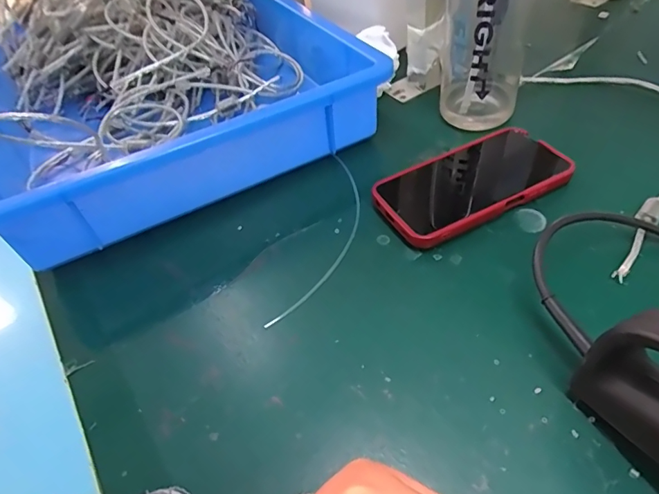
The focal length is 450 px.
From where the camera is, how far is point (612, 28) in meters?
0.553

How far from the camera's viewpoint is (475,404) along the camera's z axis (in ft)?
0.935

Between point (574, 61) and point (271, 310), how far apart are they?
1.479ft

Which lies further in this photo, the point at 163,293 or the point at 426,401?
the point at 163,293

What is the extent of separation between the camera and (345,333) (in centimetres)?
32.9

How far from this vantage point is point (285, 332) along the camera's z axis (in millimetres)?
336

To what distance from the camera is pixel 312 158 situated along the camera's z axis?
44.3 cm

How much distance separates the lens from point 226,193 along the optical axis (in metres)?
0.422

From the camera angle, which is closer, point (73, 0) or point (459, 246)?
point (459, 246)

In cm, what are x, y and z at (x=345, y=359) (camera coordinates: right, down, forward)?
(1.1, 7.8, 31.6)

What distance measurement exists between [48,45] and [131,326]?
0.423 m

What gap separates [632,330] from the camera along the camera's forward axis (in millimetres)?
218

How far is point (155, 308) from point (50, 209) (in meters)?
0.107

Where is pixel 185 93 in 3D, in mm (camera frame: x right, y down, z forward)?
(-168, -180, 531)

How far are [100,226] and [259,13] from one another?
1.352ft

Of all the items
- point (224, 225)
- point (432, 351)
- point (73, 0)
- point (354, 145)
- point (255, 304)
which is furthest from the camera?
point (73, 0)

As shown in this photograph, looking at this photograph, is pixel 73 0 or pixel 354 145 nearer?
pixel 354 145

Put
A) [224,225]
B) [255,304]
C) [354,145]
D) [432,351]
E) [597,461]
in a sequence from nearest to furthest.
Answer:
[597,461], [432,351], [255,304], [224,225], [354,145]

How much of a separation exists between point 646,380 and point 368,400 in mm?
154

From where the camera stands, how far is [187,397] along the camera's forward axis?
31.2 centimetres

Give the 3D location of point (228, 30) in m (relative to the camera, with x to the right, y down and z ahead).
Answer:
(-0.130, -0.280, 0.586)

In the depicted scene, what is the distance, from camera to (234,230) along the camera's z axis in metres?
0.410

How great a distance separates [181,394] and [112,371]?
61 millimetres
